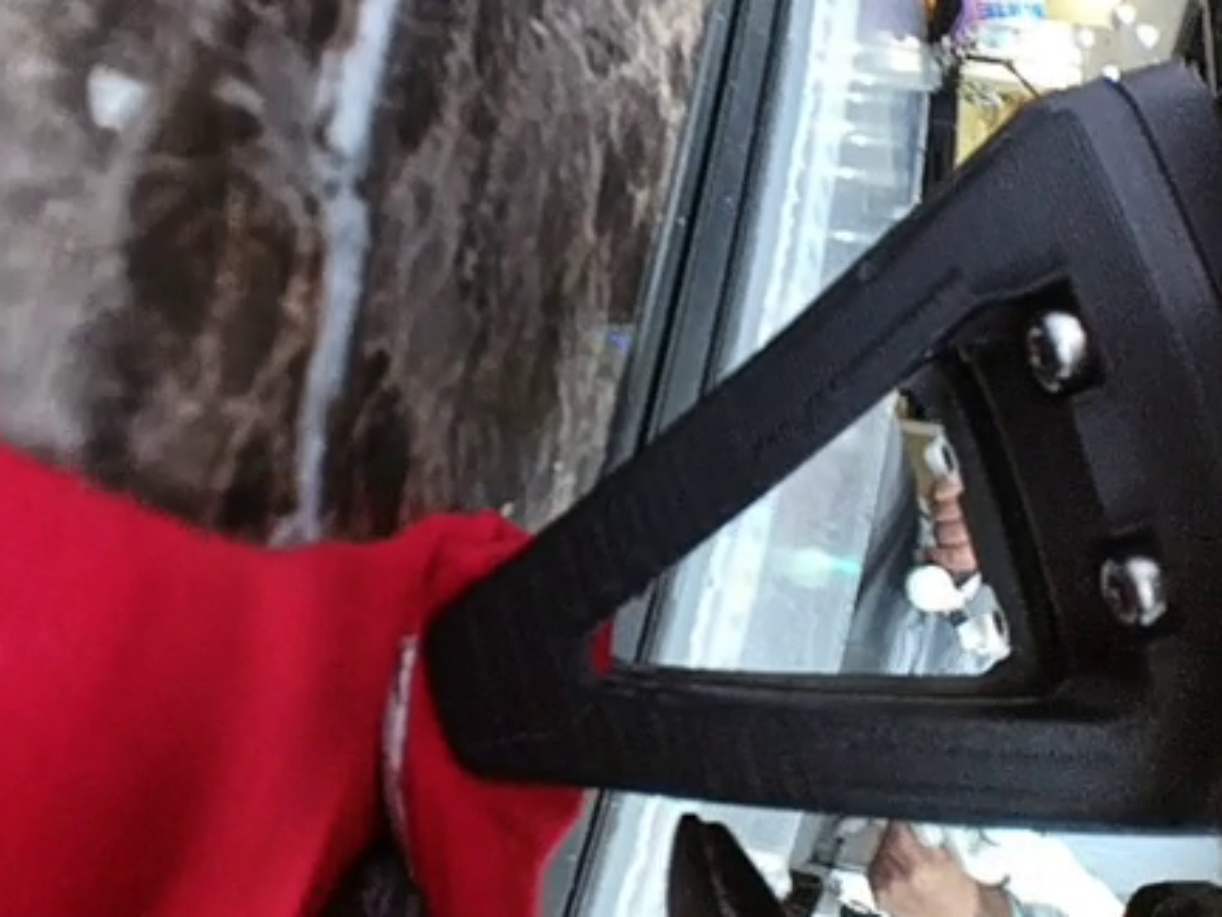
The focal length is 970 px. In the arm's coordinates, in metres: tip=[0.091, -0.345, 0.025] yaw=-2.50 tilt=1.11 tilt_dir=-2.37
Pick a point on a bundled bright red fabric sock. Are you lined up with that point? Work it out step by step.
Bundled bright red fabric sock: pixel (12, 748)
Where the gripper would land if lowered straight down: (546, 861)
Error right in the image: about -0.041 m
Error up in the image: about 0.040 m
Image right, in the arm's axes = (cos(yaw), sin(yaw)) = (cos(-2.50), sin(-2.50)) = (-0.801, -0.598)
Image up, in the arm's axes = (-sin(yaw), cos(yaw)) = (0.598, -0.801)
Move = error right * image right + error up * image up = -0.041 * (-0.801, -0.598) + 0.040 * (0.598, -0.801) = (0.057, -0.008) m
Target = tip + move = (0.091, -0.345) + (0.057, -0.008) = (0.148, -0.353) m
Length of the move = sqrt(0.057^2 + (-0.008)^2) = 0.058 m
Lined up (within 0.02 m)? 0.058 >= 0.02, so no
